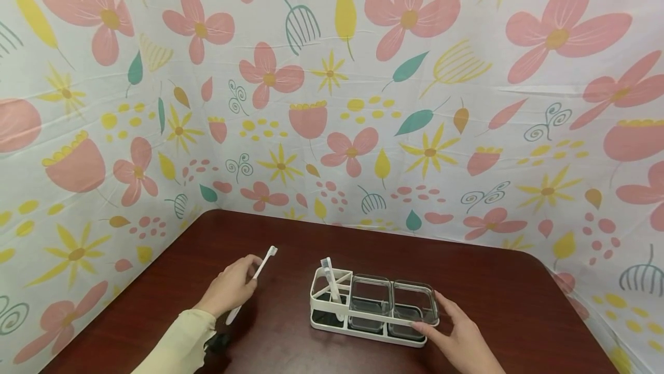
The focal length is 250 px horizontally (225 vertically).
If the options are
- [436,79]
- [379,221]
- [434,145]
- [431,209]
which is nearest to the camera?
[436,79]

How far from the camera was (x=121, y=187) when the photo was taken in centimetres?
47.0

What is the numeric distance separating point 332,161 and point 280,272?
34.0 cm

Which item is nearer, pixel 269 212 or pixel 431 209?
pixel 431 209

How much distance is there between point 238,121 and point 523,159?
639 mm

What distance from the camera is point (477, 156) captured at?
509 millimetres

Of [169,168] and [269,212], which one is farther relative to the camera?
[269,212]

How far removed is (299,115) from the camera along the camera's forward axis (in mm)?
547

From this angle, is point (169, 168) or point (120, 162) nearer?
point (120, 162)

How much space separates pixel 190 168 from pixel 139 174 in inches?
8.02

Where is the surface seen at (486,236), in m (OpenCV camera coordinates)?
(0.454, 0.152, 0.685)

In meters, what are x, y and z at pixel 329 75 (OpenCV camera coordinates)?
(0.013, -0.245, 0.485)

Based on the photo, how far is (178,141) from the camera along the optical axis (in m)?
0.644

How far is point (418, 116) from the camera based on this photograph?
498 millimetres

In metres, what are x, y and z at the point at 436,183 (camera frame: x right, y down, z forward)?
(0.271, -0.011, 0.586)

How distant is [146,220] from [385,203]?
58.3 centimetres

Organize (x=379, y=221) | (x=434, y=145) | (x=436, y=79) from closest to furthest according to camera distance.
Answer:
(x=436, y=79) → (x=434, y=145) → (x=379, y=221)

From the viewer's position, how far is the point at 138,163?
514mm

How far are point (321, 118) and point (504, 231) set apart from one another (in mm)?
586

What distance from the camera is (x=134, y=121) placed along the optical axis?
0.481 m

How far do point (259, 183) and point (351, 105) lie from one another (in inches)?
14.44

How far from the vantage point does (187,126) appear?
656 mm

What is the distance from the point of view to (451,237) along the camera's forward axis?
0.710 m
